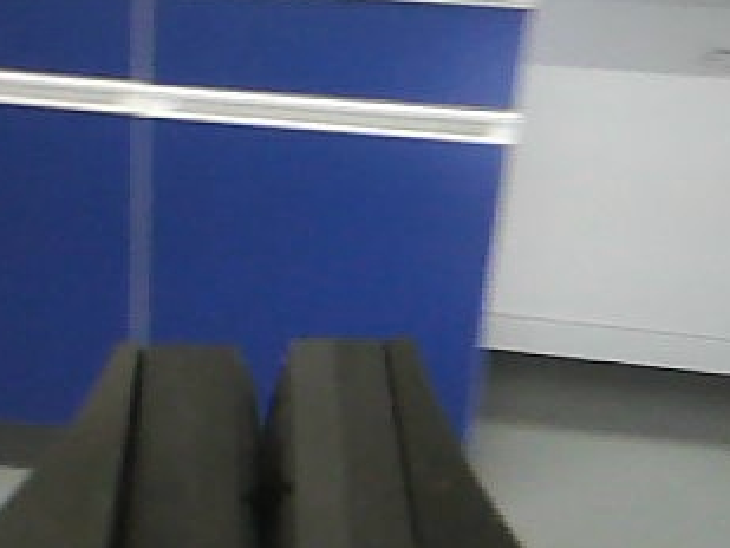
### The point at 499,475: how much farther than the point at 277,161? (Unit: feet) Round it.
1

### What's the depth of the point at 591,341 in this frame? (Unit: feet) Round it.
6

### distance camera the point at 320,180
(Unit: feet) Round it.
4

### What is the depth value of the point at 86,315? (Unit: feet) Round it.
4

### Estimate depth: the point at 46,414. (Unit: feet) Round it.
5

